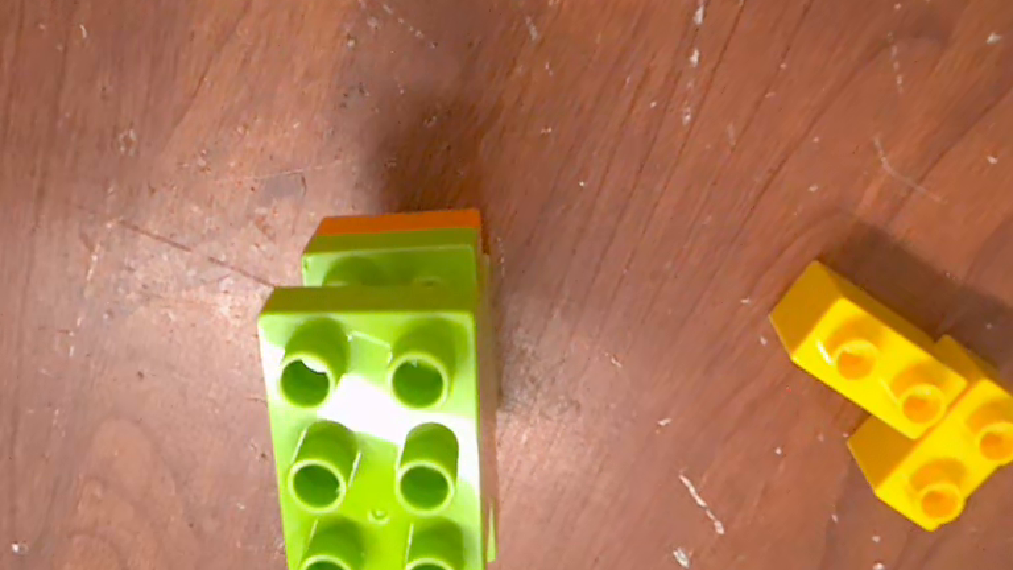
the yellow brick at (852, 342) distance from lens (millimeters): 174
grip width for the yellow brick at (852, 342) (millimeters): 18
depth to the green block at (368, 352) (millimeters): 138
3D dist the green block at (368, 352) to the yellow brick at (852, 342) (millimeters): 98
